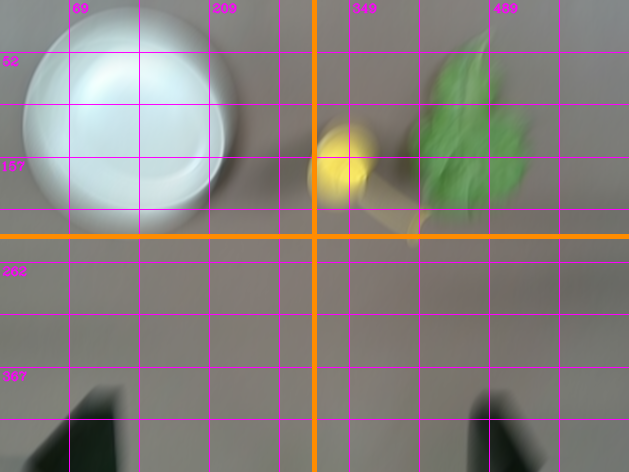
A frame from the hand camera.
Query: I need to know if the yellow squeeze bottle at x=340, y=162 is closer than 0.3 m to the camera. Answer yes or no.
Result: No
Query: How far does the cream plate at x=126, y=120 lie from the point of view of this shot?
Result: 0.610 m
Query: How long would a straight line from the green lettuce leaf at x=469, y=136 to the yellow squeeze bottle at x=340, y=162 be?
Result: 0.188 m
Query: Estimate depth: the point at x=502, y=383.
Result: 0.679 m
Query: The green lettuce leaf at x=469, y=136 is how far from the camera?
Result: 0.591 m
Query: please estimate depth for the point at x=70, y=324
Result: 0.680 m
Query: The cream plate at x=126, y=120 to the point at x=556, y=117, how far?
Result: 0.437 m
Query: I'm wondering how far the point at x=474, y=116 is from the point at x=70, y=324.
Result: 0.486 m
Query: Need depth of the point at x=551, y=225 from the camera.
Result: 0.628 m
